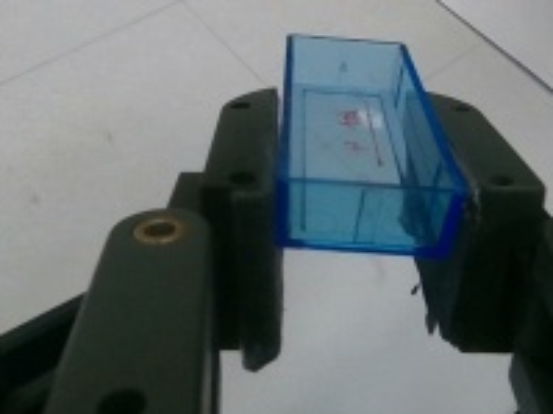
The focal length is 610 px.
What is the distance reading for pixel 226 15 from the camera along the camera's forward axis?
0.252 metres

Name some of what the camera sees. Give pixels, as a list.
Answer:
- clear blue cap (359, 145)

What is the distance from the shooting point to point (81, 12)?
245mm

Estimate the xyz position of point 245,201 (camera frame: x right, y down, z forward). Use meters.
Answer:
(-0.004, -0.001, 0.085)

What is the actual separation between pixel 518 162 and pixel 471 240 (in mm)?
17

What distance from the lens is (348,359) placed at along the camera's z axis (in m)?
0.185

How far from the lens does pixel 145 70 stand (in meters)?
0.233

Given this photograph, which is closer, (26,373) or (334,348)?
(26,373)

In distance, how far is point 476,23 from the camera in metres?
0.262

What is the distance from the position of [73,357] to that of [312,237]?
0.042 metres

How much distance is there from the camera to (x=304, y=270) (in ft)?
0.650

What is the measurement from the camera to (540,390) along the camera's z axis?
0.079m

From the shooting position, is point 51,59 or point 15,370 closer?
point 15,370

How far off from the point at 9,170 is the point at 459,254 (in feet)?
0.548

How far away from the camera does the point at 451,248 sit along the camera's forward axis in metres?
0.092

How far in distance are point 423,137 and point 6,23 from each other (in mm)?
197

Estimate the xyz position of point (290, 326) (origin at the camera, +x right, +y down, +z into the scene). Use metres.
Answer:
(0.005, 0.037, 0.189)

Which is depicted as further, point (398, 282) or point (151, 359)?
point (398, 282)
